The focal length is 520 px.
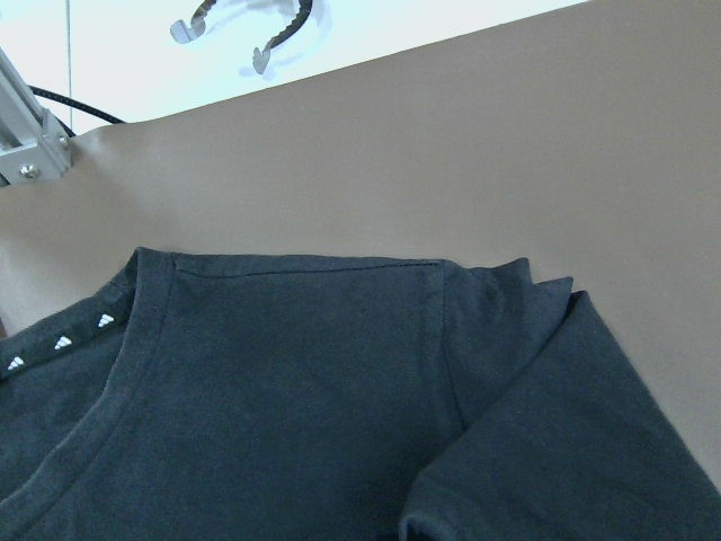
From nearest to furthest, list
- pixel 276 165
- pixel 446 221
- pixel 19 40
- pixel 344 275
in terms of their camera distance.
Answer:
pixel 344 275 < pixel 446 221 < pixel 276 165 < pixel 19 40

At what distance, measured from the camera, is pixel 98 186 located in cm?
29.2

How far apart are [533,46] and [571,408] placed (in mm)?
248

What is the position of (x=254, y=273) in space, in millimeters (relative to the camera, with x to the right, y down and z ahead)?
(-52, 2, 252)

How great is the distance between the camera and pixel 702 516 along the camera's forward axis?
18.6cm

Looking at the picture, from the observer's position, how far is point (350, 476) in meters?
0.200

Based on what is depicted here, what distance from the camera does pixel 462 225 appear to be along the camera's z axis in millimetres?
270

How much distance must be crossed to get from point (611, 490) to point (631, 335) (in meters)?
0.071

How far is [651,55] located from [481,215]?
17.4 centimetres

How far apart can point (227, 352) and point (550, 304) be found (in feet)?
0.470

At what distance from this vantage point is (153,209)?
0.943 feet

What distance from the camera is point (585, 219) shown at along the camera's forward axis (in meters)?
0.266

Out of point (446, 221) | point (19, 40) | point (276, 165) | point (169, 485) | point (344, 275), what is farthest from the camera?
point (19, 40)

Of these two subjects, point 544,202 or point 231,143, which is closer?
point 544,202

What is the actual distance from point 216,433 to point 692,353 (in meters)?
0.203

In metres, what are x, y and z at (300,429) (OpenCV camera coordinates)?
(-0.025, 0.065, 0.210)

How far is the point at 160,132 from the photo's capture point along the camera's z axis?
1.039 ft

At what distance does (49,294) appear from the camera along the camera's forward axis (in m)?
0.259

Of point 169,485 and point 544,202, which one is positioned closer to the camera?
point 169,485

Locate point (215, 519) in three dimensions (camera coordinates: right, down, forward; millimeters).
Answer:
(-54, 93, 193)

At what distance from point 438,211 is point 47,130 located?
0.217 m

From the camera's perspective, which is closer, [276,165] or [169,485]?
[169,485]

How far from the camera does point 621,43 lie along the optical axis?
1.115 feet
